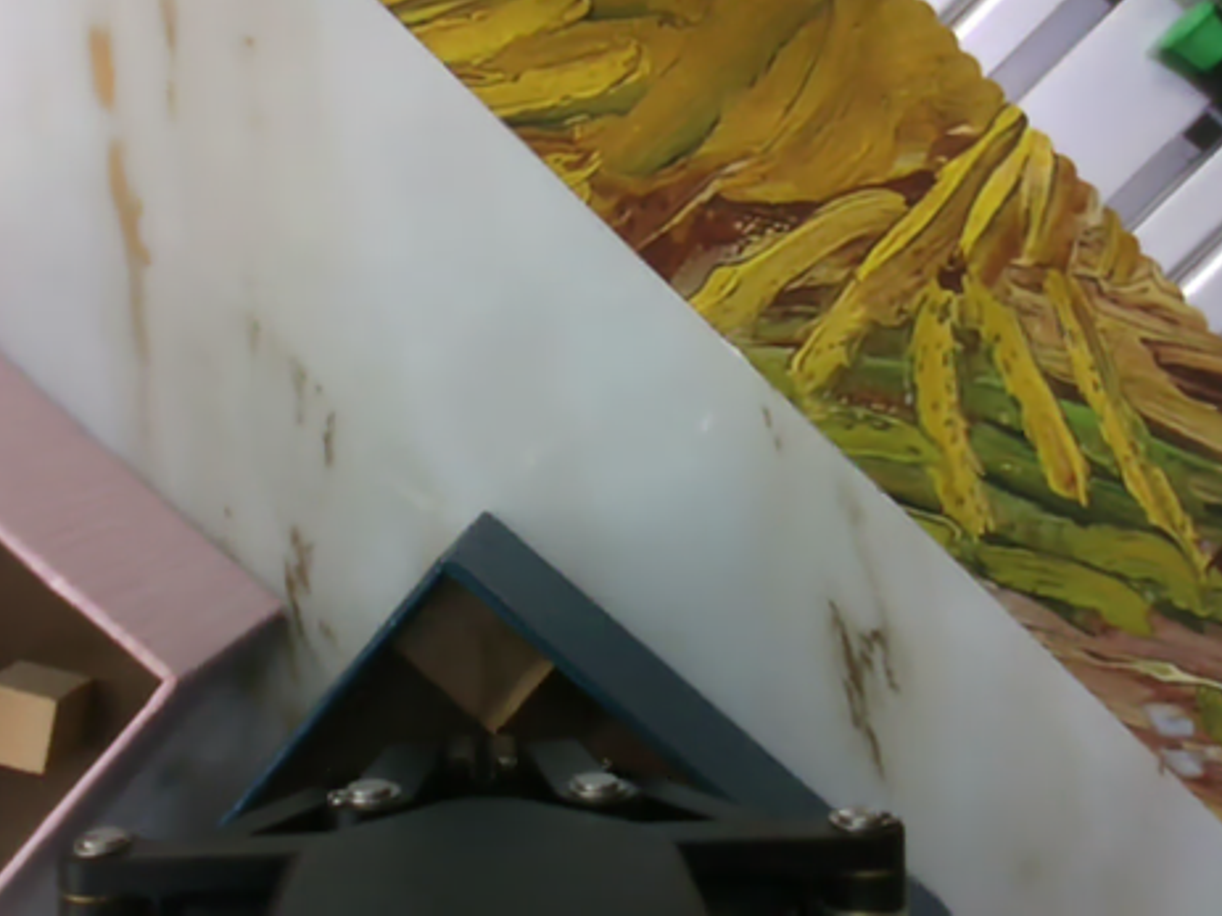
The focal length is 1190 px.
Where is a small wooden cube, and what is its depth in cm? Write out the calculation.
Location: (35, 695)
Opposite edges: (19, 768), (39, 667)
Size in the image = √((39 - 19)² + (768 - 667)²) = 103 px
True size ≈ 2.4 cm
Depth = focal length · true size / size in the image = 1190 · 2.4 / 103 = 27.7 cm
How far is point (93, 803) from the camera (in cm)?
26.2
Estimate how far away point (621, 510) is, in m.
0.29
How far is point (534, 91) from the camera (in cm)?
28.4
